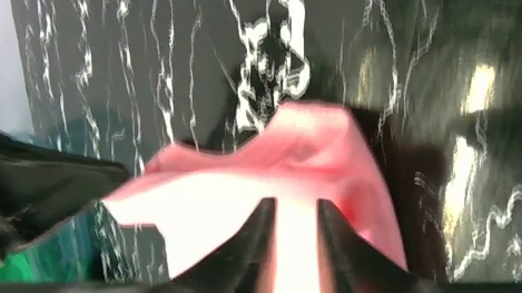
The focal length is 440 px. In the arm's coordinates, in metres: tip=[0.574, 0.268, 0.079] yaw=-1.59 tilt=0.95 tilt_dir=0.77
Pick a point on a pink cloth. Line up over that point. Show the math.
Pink cloth: pixel (309, 156)
Where the gripper would land: (400, 165)
Gap right in the image ~ -0.041 m
Gap up in the image ~ -0.001 m
Image right, in the arm's axes = (cos(yaw), sin(yaw)) = (cos(-1.59), sin(-1.59)) = (-0.019, -1.000)
Image up, in the arm's axes = (-sin(yaw), cos(yaw)) = (1.000, -0.019)
Move = gap right * image right + gap up * image up = -0.041 * (-0.019, -1.000) + (-0.001) * (1.000, -0.019) = (0.000, 0.041) m
Target = tip + move = (0.574, 0.268) + (0.000, 0.041) = (0.574, 0.309) m
Distance to move = sqrt(0.000**2 + 0.041**2) = 0.041 m
Lined up to begin with (within 0.02 m)? 0.041 >= 0.02, so no
